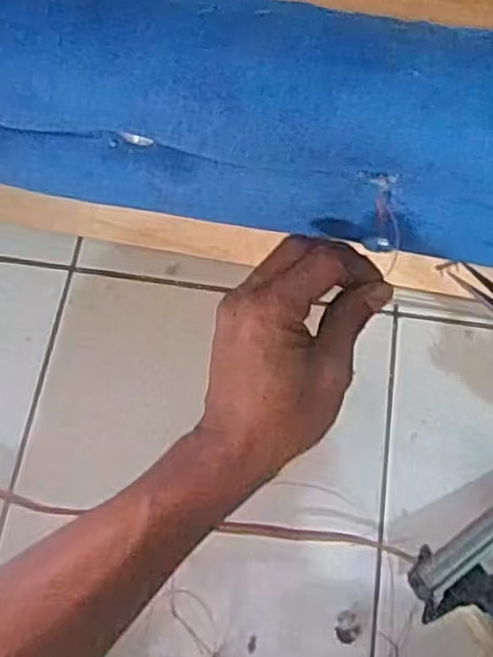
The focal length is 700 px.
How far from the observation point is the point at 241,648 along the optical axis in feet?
1.953

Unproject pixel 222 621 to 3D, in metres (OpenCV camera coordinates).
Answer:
(-0.014, 0.205, 0.597)

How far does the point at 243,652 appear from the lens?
59.4 cm

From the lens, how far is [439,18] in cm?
31.3

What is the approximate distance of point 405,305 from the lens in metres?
0.639

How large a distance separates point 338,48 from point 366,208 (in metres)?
0.097

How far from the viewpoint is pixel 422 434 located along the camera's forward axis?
2.047ft

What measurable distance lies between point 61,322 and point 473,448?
369mm

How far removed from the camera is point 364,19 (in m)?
0.318

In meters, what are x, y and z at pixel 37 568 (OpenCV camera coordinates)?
(-0.092, 0.100, 0.361)

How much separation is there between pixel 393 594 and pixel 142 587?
0.288 m

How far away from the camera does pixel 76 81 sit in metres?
0.370

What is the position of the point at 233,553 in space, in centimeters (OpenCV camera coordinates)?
(-0.7, 16.2, 60.5)

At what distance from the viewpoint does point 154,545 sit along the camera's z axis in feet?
1.208

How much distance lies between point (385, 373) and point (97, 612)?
0.342 meters

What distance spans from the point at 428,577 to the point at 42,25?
43.6cm

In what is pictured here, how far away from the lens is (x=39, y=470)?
24.79 inches
